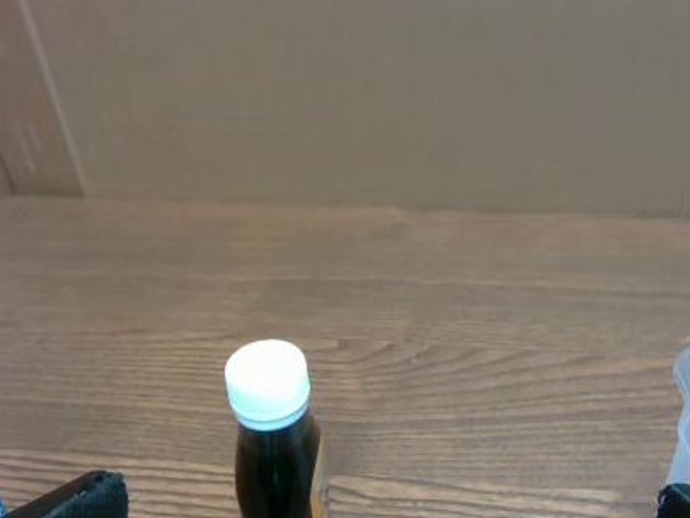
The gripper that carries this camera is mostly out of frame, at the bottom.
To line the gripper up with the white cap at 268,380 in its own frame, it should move 4 cm left and 4 cm down.
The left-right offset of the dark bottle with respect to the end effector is 4 cm left.
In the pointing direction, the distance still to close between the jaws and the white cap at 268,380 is 9 cm.
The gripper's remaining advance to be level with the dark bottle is 9 cm.
